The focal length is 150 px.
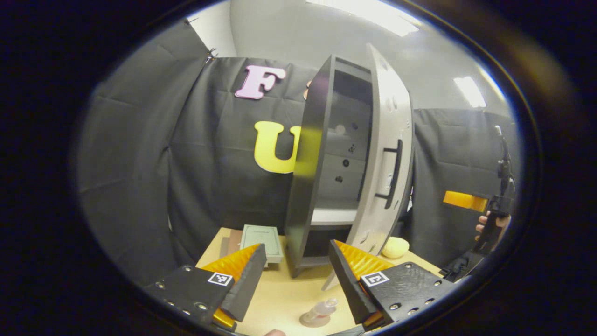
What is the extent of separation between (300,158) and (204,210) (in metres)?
0.78

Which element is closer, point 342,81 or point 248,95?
point 342,81

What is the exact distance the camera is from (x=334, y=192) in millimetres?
810

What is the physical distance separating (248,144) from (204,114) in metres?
0.41

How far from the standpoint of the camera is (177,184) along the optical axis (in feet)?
2.56

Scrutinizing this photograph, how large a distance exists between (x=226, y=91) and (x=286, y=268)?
128.0cm

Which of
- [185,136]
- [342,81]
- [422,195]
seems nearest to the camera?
[342,81]

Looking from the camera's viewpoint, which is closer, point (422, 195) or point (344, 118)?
point (344, 118)

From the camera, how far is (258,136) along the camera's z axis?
894mm

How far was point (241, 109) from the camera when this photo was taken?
0.87 meters

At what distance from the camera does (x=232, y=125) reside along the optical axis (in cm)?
86.4

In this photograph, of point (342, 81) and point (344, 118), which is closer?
point (342, 81)

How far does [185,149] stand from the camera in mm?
784

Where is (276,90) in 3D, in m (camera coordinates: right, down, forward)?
(-0.150, -0.651, 0.924)

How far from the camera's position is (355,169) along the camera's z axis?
2.697 feet

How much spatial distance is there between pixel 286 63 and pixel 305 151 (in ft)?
3.15

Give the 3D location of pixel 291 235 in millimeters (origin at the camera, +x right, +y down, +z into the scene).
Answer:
(-27, 334, 607)

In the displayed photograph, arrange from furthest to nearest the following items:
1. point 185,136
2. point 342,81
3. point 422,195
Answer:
point 422,195, point 185,136, point 342,81

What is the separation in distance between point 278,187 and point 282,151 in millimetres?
263

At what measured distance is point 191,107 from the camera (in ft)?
2.52

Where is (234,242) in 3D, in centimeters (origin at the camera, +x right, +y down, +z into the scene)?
(-32.7, 42.8, 64.3)

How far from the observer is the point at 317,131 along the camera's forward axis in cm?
47.2

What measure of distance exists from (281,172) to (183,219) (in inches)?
33.69
